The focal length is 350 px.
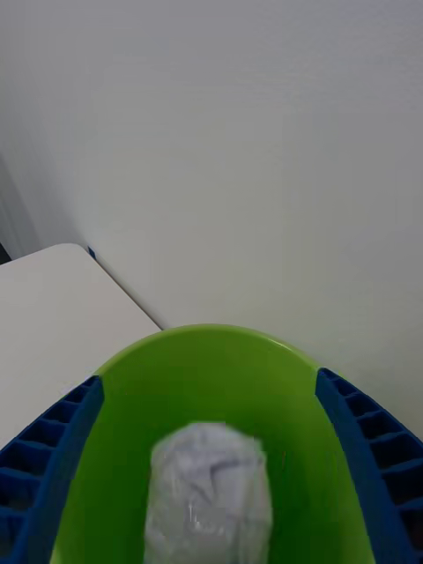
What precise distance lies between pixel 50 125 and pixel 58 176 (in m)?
0.096

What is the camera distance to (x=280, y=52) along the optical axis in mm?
207

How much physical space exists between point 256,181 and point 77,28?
284mm

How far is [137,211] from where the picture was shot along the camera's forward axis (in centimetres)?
43.7

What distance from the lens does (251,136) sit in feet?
0.823

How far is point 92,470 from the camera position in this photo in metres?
0.204

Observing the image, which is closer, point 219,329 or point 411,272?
point 411,272

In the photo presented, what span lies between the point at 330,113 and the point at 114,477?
261 mm

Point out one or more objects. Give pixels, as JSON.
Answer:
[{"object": "trash", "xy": [208, 502]}]

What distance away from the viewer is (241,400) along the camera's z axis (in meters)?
0.264

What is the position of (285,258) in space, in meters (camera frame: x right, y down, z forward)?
(0.061, -0.021, 0.276)

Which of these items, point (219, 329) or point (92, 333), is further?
point (92, 333)

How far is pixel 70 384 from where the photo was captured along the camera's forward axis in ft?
1.439

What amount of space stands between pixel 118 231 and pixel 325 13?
391mm

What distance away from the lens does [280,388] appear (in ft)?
0.790

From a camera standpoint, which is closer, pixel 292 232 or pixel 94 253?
pixel 292 232

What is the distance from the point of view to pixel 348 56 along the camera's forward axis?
0.180 meters

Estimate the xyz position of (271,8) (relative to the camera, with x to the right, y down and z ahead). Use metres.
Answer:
(0.037, -0.162, 0.200)
